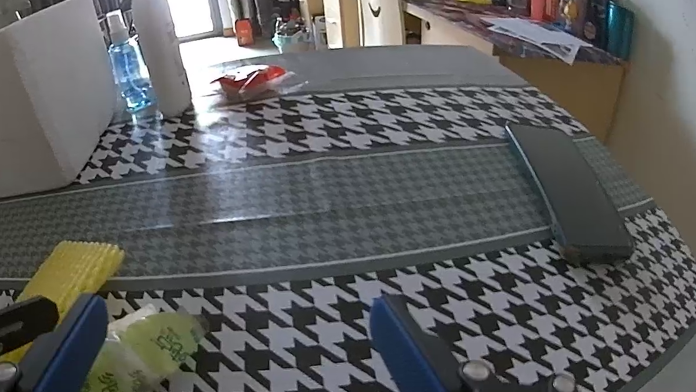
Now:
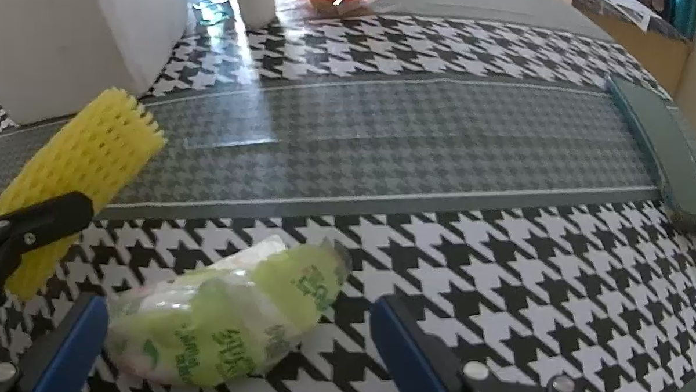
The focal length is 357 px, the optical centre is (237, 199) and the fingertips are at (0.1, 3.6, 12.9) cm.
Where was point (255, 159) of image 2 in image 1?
[151, 242]
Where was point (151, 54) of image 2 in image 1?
[79, 145]
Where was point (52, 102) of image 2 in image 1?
out of view
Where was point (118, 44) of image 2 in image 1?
[48, 139]
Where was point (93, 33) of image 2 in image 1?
[27, 129]
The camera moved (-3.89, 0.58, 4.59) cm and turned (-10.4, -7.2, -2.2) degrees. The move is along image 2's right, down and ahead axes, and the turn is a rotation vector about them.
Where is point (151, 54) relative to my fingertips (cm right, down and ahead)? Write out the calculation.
Match in image 1: (79, 145)
Lens distortion: too large to triangulate
Depth ≈ 28.2 cm
Right of the camera ≈ -7.4 cm
Down from the camera ≈ -12.5 cm
From the fingertips = (right, down, depth) - fingertips = (-7.4, -12.5, 28.2) - (0.1, 3.6, 12.9) = (-7.5, -16.1, 15.3) cm
Would closing now pinch that exact spot? no
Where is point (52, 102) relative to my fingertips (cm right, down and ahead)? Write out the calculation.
Match in image 1: out of view, so can't triangulate
Depth ≈ 28.7 cm
Right of the camera ≈ -17.0 cm
Down from the camera ≈ -8.9 cm
From the fingertips = (right, down, depth) - fingertips = (-17.0, -8.9, 28.7) - (0.1, 3.6, 12.9) = (-17.1, -12.5, 15.8) cm
Would closing now pinch that exact spot? no
